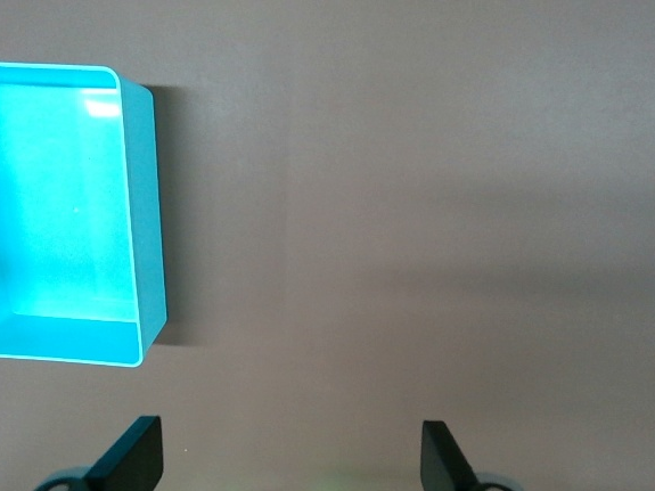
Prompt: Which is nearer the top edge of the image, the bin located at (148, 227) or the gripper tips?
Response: the bin located at (148, 227)

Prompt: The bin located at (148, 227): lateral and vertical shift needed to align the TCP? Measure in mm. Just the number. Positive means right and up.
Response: (-194, +91)

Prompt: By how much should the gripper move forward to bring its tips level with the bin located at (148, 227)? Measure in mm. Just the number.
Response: 366

